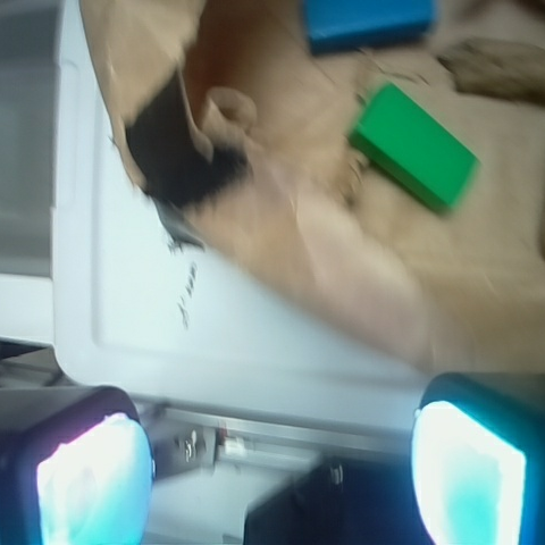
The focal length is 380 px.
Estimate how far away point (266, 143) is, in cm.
19.4
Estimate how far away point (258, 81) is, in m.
0.192
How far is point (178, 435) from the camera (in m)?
0.213
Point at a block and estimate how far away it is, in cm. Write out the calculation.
Position in the image: (394, 133)
Endpoints: (364, 108), (464, 189)
Span in pixels = √((464 - 364)² + (189 - 108)²) = 129 px
Physical span ≈ 6.1 cm
Depth = focal length × physical span / span in pixels = 380 × 6.1 / 129 = 18.0 cm
